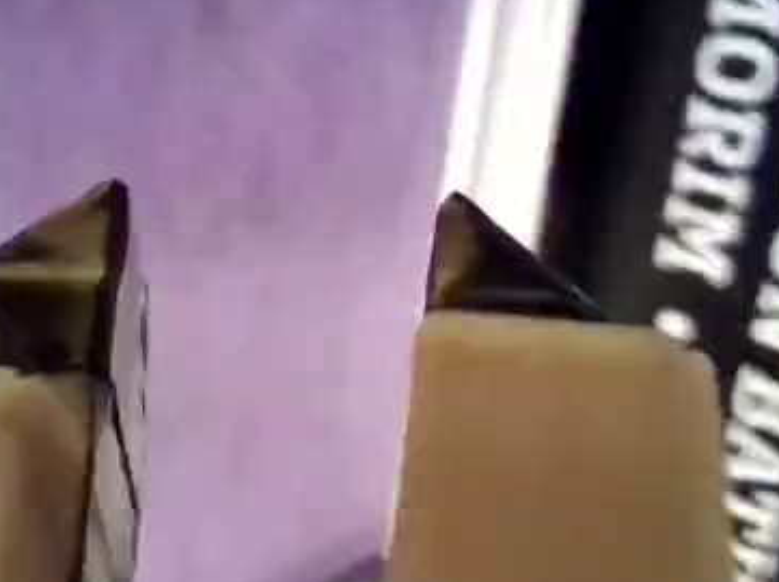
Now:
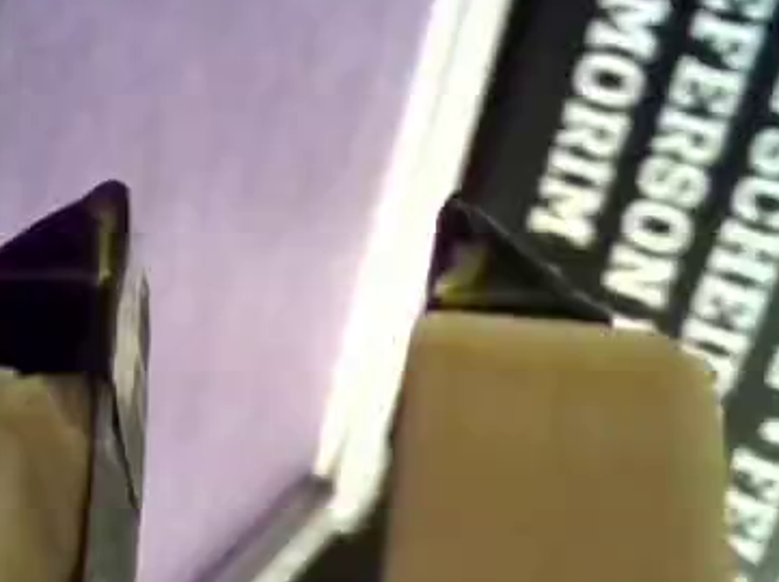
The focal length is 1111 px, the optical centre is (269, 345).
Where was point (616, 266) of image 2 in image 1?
[766, 313]
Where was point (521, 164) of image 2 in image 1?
[645, 181]
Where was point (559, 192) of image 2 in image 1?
[688, 217]
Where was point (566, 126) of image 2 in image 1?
[689, 130]
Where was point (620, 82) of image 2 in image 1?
[751, 74]
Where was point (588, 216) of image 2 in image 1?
[726, 248]
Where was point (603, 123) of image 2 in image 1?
[734, 126]
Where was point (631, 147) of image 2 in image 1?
[772, 156]
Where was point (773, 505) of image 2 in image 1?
out of view
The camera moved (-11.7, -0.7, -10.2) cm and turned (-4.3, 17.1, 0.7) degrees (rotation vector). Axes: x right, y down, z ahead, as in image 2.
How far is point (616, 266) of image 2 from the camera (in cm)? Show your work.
In image 1: (766, 313)
Lens distortion: small
Corrected for the turn = (766, 313) rotated by (4.3, -17.1, -0.7) degrees = (406, 231)
Parallax in x = 406 - 616 = -210 px
Pixels from centre = 406 - 269 = 137 px
Depth = (focal length * move right - pixels from centre * move ahead) / parallax = (1111 * (-11.7) - 137 * (-10.2)) / (-210) = (-12998.7 - (-1397.4)) / (-210) = -11601.3 / (-210) = 55.2 cm
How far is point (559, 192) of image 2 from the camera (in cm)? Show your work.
In image 1: (688, 217)
Lens distortion: small
Corrected for the turn = (688, 217) rotated by (4.3, -17.1, -0.7) degrees = (339, 139)
Parallax in x = 339 - 559 = -220 px
Pixels from centre = 339 - 269 = 70 px
Depth = (focal length * move right - pixels from centre * move ahead) / parallax = (1111 * (-11.7) - 70 * (-10.2)) / (-220) = (-12998.7 - (-714)) / (-220) = -12284.7 / (-220) = 55.8 cm
